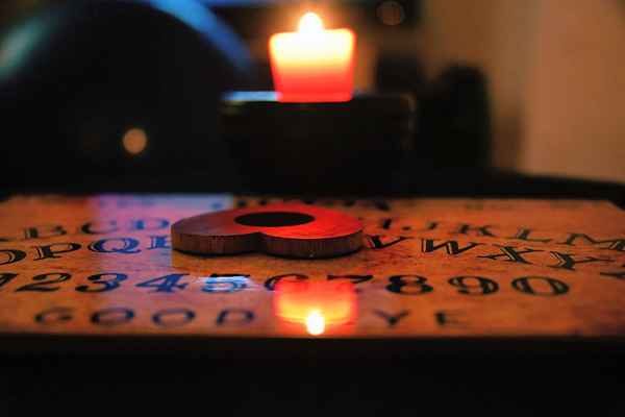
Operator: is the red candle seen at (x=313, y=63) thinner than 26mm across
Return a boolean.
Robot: false
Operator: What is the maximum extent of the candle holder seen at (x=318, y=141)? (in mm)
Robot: 108mm
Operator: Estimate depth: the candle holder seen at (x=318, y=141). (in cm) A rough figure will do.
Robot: 54cm
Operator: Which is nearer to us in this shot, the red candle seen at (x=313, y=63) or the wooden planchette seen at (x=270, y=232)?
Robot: the wooden planchette
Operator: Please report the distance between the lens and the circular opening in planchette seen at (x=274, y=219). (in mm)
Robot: 455mm
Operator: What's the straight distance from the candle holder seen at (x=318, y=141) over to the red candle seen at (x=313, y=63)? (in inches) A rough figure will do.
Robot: 2in
